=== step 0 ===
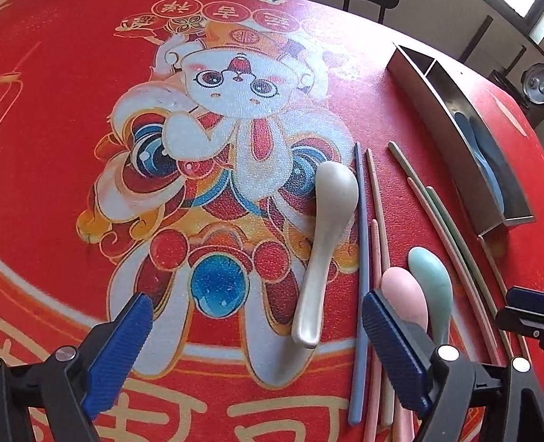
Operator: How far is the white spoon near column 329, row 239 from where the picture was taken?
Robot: approx. 19.3 cm
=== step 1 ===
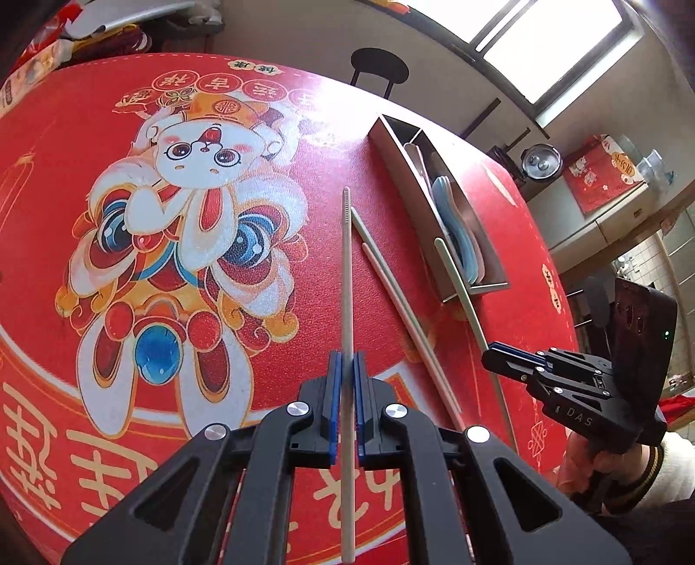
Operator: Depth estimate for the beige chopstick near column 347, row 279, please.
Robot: approx. 14.6 cm
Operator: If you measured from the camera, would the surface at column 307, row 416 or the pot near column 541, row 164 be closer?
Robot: the surface at column 307, row 416
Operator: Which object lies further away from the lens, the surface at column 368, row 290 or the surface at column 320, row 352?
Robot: the surface at column 368, row 290
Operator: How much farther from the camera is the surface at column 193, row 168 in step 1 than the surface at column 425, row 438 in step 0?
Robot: 15.9 cm
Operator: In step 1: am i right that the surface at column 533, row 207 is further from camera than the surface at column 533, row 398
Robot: yes
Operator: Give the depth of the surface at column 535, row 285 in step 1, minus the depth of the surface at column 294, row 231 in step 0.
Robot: 20.3 cm
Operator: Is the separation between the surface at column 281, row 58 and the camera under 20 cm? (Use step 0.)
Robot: no
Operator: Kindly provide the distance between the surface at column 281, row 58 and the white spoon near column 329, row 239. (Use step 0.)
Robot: approx. 22.4 cm
